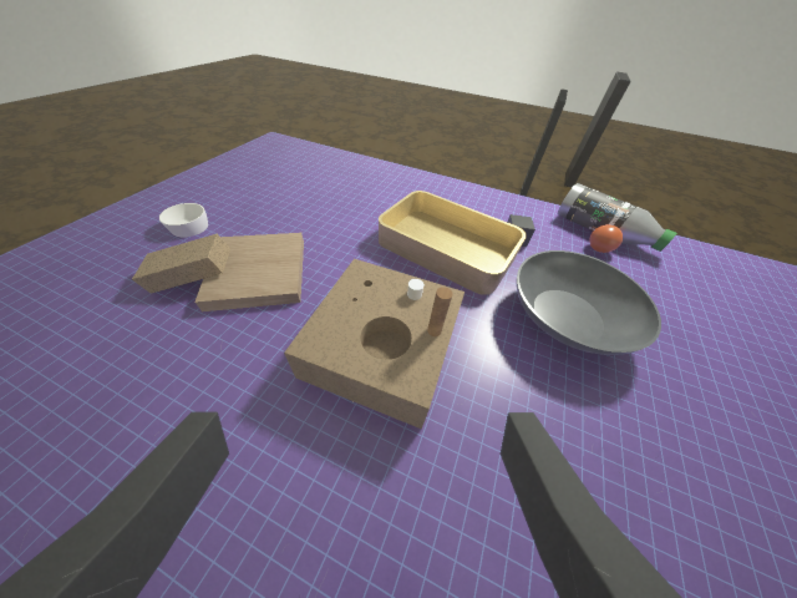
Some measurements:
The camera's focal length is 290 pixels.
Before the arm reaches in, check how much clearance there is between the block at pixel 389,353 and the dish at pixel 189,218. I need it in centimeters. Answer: 24
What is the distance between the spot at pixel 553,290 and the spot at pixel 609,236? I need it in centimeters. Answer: 13
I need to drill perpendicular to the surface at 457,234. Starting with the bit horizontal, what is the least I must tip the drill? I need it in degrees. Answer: 89
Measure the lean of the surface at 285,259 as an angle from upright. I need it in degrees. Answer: 90
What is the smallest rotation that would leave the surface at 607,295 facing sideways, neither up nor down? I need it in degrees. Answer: 47
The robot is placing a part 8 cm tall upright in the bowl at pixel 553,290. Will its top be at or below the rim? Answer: nope
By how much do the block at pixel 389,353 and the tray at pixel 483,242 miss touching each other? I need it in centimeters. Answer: 5
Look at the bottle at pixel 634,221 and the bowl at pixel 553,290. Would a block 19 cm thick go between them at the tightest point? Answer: nope
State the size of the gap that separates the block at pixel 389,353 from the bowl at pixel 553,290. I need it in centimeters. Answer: 6
